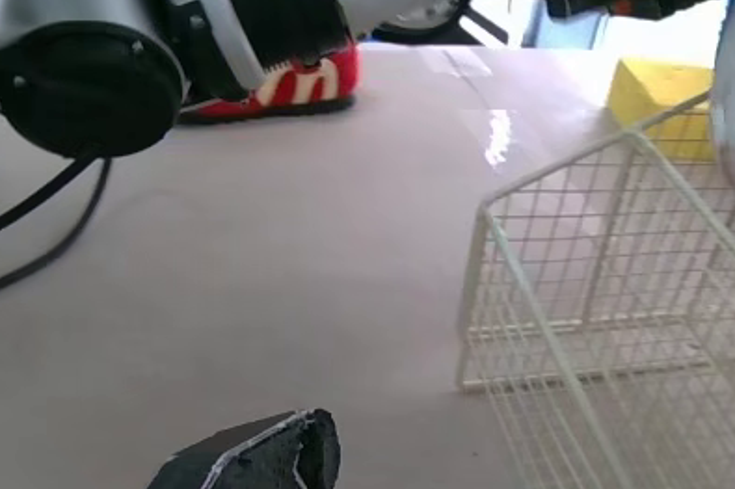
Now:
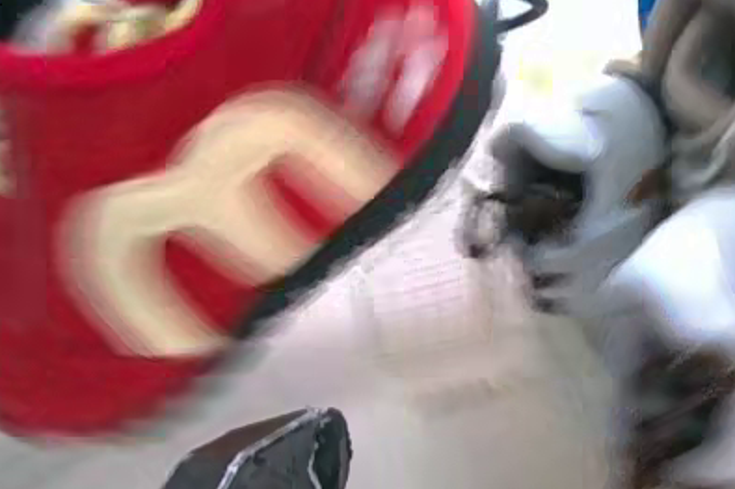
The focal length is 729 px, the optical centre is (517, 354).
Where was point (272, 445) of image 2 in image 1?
on the gripper
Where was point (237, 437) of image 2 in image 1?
on the gripper
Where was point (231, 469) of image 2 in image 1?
on the gripper
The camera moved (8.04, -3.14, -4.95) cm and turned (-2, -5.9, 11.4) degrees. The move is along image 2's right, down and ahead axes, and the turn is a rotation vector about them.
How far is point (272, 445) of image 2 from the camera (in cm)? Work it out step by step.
In image 1: it moves with the camera, so can't triangulate
Estimated depth ≈ 8.2 cm
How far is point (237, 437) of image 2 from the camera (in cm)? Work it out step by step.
In image 1: it moves with the camera, so can't triangulate
Estimated depth ≈ 8.5 cm
